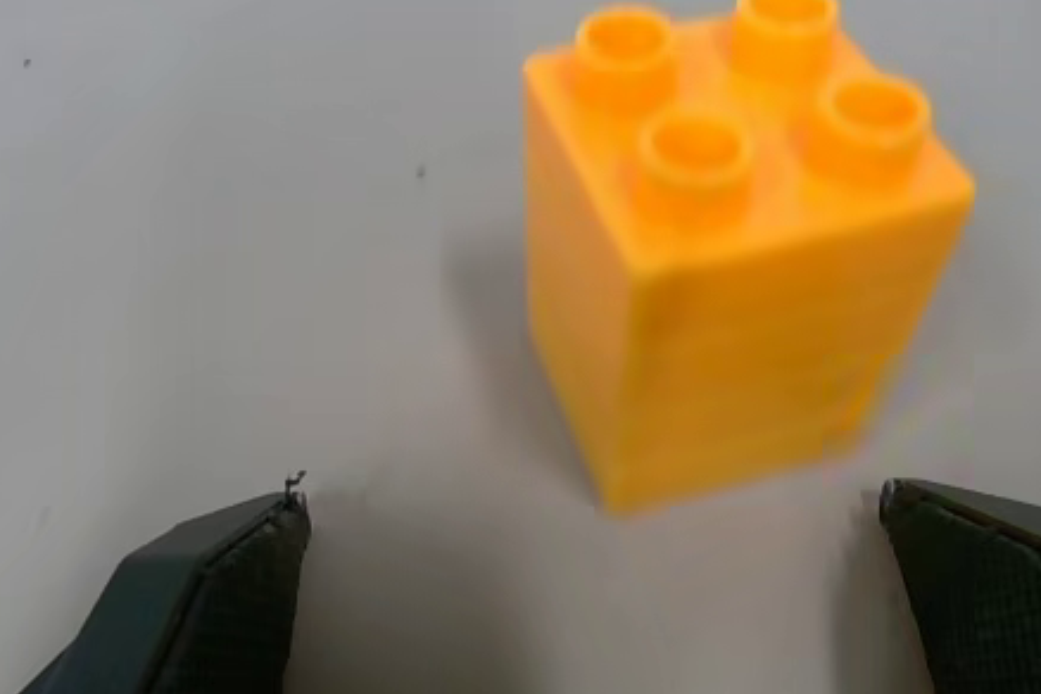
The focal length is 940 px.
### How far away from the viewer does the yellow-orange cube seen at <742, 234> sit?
2.9 in.

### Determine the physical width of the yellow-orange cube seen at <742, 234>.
1.7 in.

